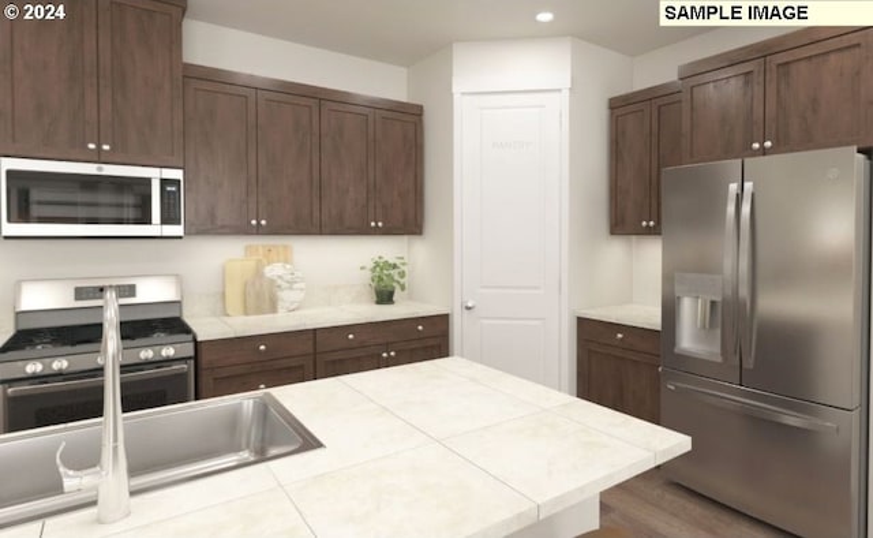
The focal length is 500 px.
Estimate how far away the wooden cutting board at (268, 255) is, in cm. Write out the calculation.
Edges: (244, 254), (292, 254)
Real size ≈ 32.7 cm
Apparent size = 292 - 244 = 48 px
Distance = focal length × real size / apparent size = 500 × 32.7 / 48 = 340.6 cm
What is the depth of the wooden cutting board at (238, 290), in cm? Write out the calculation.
Edges: (243, 257), (243, 315)
Real size ≈ 36.9 cm
Apparent size = 315 - 257 = 58 px
Distance = focal length × real size / apparent size = 500 × 36.9 / 58 = 318.1 cm
